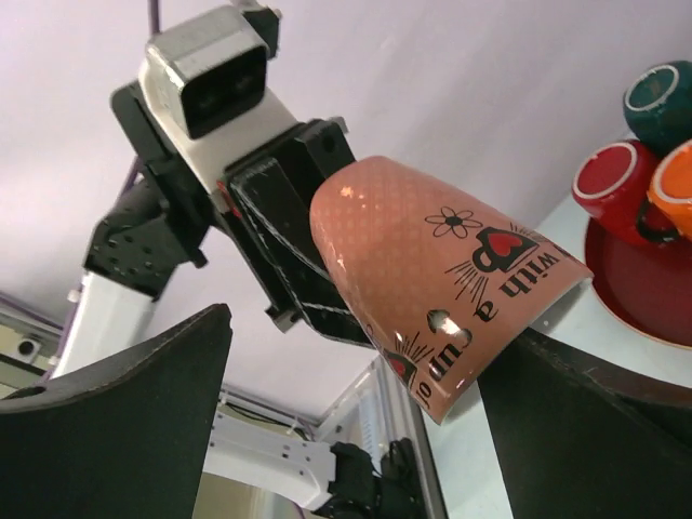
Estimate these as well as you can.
If the gripper swept sideways toward the small orange mug near (668, 194), which of its sides, left or right, would the gripper reach last, as seen from the camera?
A) left
B) right

B

Lowering the maximum range of a depth filter until one of the brown mug near (440, 278) or the red mug near (611, 183) is dropped, which goes first?
A) the brown mug
B) the red mug

B

If air were blown at the red mug near (611, 183) from the photo's middle outward, which way would the red mug near (611, 183) be pushed, right or left?
A) right
B) left

A

If the small orange mug near (668, 194) and the brown mug near (440, 278) were slid sideways until both sat on one line of sight from the camera, which would be hidden behind the other, the brown mug near (440, 278) or the small orange mug near (668, 194)?
A) the small orange mug
B) the brown mug

A

Tap the small orange mug near (668, 194) on its side nearest the brown mug near (440, 278). Does it scoot right or left as the camera sees it?
A) right
B) left

A

If the photo were rotated 90 degrees clockwise, which would be further left: the brown mug near (440, 278) or the small orange mug near (668, 194)?
A) the brown mug
B) the small orange mug

A

